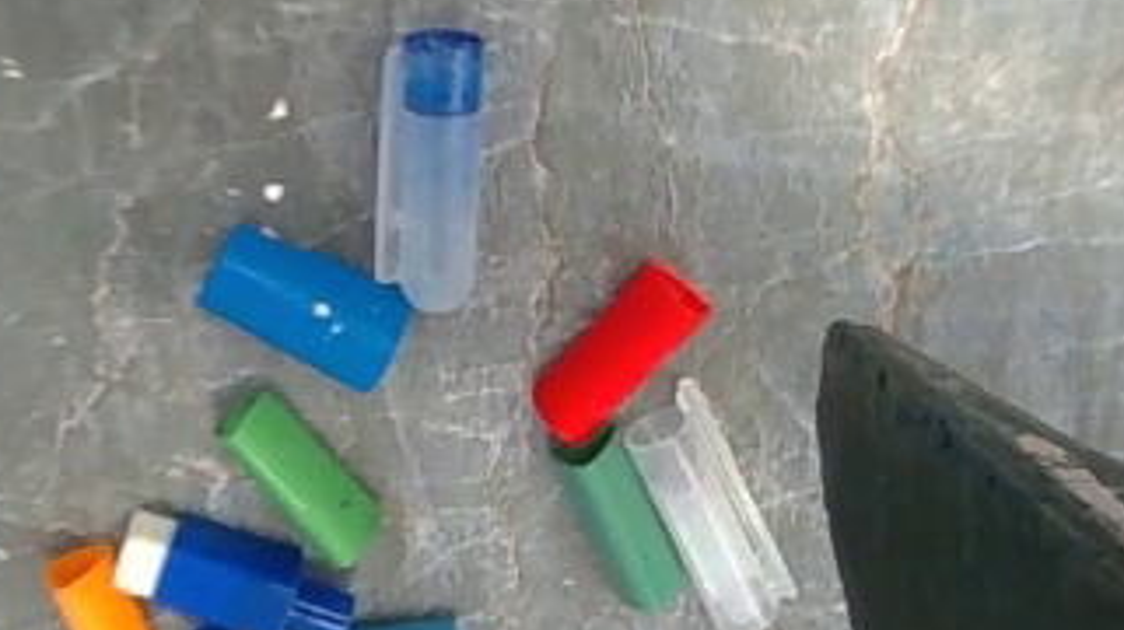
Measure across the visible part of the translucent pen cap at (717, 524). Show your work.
Physical size ≈ 4.1 cm
Edge pixels: (660, 409), (768, 625)
Size in the image = √((768 - 660)² + (625 - 409)²) = 241 px
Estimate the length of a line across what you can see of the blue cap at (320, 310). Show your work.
Physical size ≈ 3.1 cm
Edge pixels: (219, 260), (398, 349)
Size in the image = √((398 - 219)² + (349 - 260)²) = 200 px
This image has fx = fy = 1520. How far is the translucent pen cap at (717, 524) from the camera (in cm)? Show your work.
Distance = focal length · physical size / size in the image = 1520 · 4.1 / 241 = 25.9 cm
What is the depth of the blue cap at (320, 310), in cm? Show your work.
Distance = focal length · physical size / size in the image = 1520 · 3.1 / 200 = 23.6 cm
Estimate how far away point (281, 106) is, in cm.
23.5
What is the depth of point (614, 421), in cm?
24.7
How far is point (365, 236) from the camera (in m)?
0.242
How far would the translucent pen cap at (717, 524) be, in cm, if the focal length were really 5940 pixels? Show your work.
Distance = focal length · physical size / size in the image = 5940 · 4.1 / 241 = 101.1 cm
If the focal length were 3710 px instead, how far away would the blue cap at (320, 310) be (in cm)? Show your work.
Distance = focal length · physical size / size in the image = 3710 · 3.1 / 200 = 57.5 cm
